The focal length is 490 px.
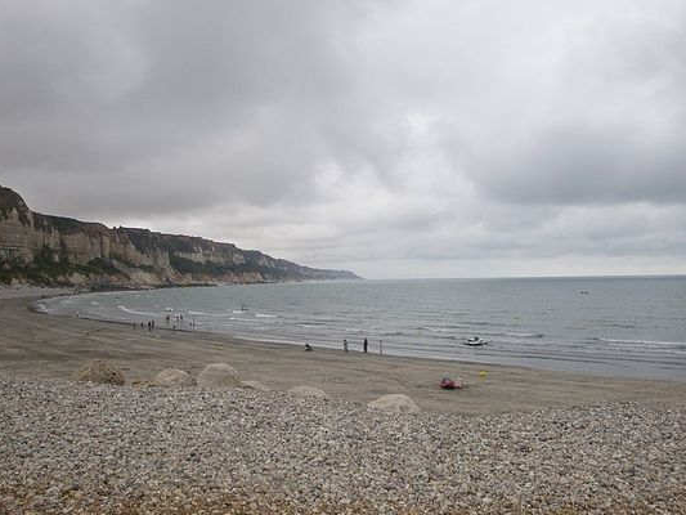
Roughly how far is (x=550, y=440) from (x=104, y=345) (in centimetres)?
3876

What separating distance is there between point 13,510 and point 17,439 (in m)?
3.09

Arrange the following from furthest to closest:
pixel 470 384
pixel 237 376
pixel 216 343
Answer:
pixel 216 343
pixel 470 384
pixel 237 376

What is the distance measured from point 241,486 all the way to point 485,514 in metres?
3.83

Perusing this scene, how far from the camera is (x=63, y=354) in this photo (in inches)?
1342

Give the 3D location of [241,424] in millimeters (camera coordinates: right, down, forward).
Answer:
(-2255, 3710, 10886)

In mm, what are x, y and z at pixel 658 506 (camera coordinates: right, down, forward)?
(4995, 3952, 7792)

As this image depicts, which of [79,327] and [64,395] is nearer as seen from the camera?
[64,395]

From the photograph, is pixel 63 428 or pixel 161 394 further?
pixel 161 394

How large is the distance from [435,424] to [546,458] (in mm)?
2910

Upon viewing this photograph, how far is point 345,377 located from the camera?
29665 mm

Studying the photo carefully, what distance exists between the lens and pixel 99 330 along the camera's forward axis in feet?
173

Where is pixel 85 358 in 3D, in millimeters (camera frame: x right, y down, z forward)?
(-17095, 6746, 32553)

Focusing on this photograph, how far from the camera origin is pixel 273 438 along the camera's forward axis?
10123 mm

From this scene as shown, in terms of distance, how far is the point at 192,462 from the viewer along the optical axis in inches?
342

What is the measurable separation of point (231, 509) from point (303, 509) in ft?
3.45

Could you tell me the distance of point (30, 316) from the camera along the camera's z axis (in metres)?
63.7

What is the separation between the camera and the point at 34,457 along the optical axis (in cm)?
857

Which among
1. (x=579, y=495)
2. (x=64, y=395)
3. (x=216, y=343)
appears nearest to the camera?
(x=579, y=495)

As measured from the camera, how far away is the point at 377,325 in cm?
6995

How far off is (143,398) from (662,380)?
29.3m

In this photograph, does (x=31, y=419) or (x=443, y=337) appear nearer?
(x=31, y=419)

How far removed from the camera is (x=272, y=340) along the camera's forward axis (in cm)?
5174
